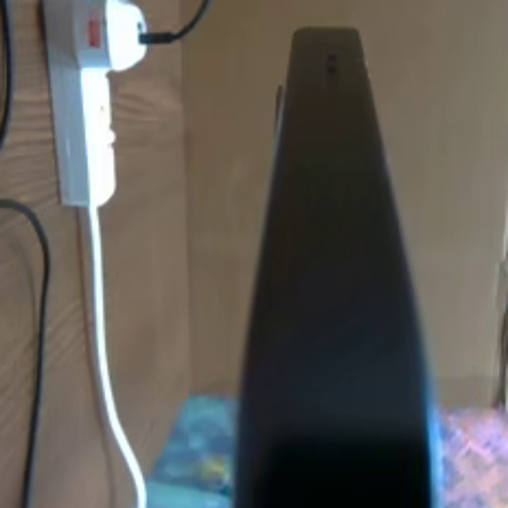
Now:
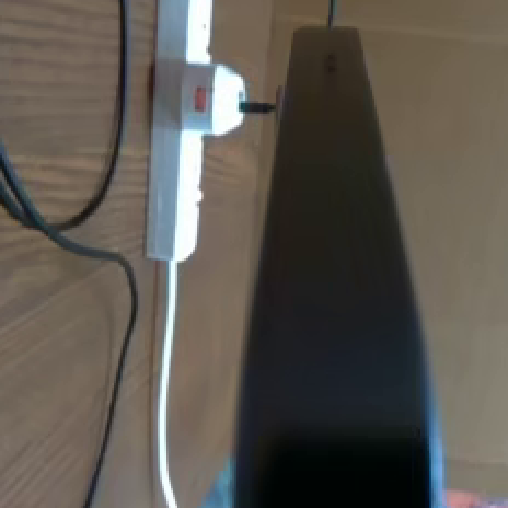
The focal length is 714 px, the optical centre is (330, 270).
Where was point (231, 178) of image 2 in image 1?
[150, 116]
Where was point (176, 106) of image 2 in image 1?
[70, 43]
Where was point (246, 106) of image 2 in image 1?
[147, 37]
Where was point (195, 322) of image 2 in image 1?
[130, 267]
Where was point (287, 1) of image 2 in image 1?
out of view
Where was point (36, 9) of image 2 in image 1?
out of view
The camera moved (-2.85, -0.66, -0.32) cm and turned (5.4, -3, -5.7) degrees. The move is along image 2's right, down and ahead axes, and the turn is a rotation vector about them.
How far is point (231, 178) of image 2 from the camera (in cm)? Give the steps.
In image 1: (150, 116)
Lens distortion: small
Corrected for the turn = (150, 116) rotated by (-5.4, 3, 5.7) degrees = (204, 172)
Parallax in x = 204 - 231 = -27 px
Pixels from centre = 204 - 330 = -126 px
Depth = (focal length * move right - pixels from centre * move ahead) / parallax = (714 * (-2.85) - (-126) * (-0.32)) / (-27) = (-2034.9 - 40.32) / (-27) = -2075.22 / (-27) = 76.9 cm
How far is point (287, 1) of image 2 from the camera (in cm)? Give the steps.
In image 1: out of view, so can't triangulate
Depth ≈ 90.3 cm
